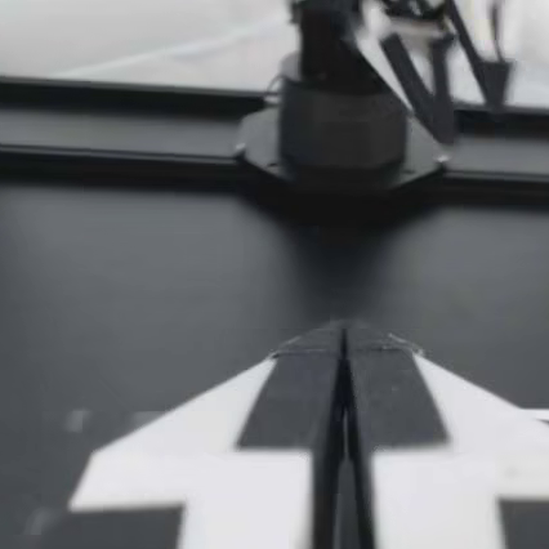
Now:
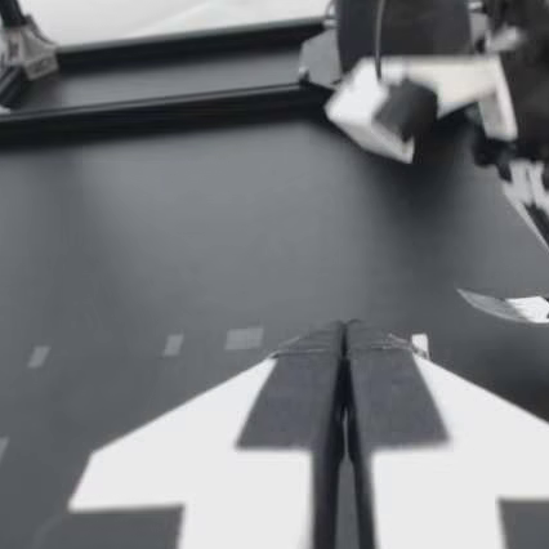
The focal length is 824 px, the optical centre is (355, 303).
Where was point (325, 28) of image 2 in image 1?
[266, 106]
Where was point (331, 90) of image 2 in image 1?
[268, 172]
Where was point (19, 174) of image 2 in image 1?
out of view
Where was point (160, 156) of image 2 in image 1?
[83, 211]
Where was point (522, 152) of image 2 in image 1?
moved
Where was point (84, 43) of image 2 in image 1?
[17, 74]
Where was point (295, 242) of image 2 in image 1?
[212, 325]
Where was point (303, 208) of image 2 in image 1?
[224, 289]
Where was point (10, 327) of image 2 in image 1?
out of view
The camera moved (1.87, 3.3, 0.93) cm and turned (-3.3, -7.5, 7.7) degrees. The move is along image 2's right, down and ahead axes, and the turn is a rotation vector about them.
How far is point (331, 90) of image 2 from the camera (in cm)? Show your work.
Match in image 1: (268, 172)
Lens distortion: small
With the camera's turn undone = (268, 172) rotated by (3.3, 7.5, -7.7) degrees = (356, 130)
Shift in y = 130 - 90 = 40 px
Pixels from centre = 130 - 303 = -173 px
Depth = (focal length · move down - pixels from centre · move ahead) / shift = (824 · 3.3 - (-173) · 0.93) / 40 = (2719.2 - (-160.89)) / 40 = 2880.09 / 40 = 72.0 cm
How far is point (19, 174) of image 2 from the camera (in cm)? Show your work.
Match in image 1: out of view, so can't triangulate
Depth ≈ 71.8 cm
